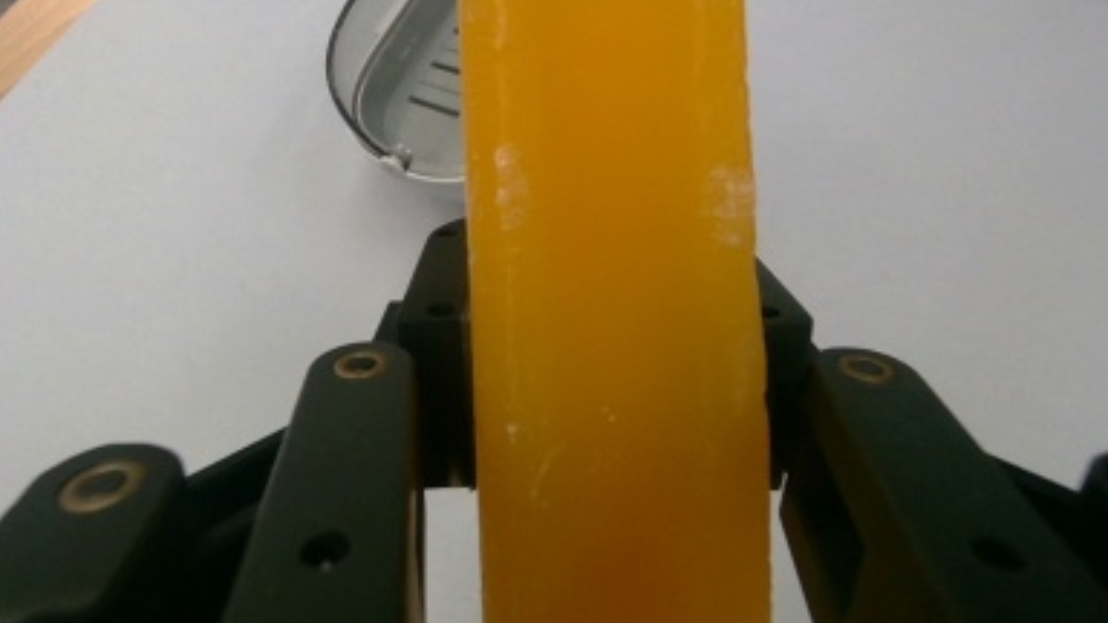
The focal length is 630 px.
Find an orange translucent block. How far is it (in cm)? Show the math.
Pixel: (618, 356)
Edge pixels: (470, 290), (755, 279)
Size in pixels = √((755 − 470)² + (290 − 279)²) = 285 px
Actual size ≈ 3.5 cm
Depth = focal length × actual size / size in pixels = 630 × 3.5 / 285 = 7.7 cm
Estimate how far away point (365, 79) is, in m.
0.22
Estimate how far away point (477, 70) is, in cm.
7.6
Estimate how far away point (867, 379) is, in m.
0.07
